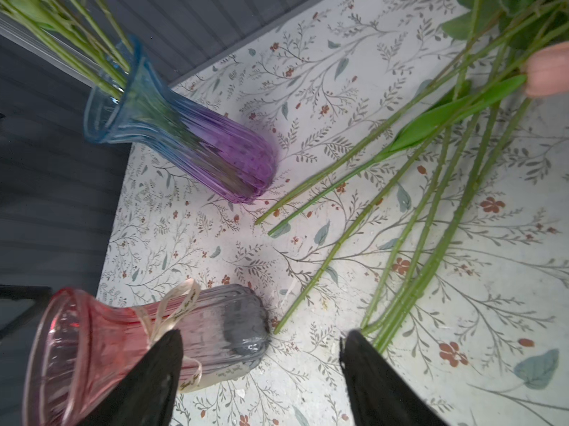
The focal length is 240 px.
How far back from the lens is pixel [374, 107]? No need to be exact. Spell it out. -> Twelve inches
Is pixel [267, 171] in excess of 20 inches from the lens? Reply YES or NO. -> NO
What's the depth to pixel [75, 188]? No need to be exact. Spell it out. -> Twenty-three inches
Tell me the distance between the camera and pixel [402, 112]. No need to be exact. Spell it out. -> Eleven inches
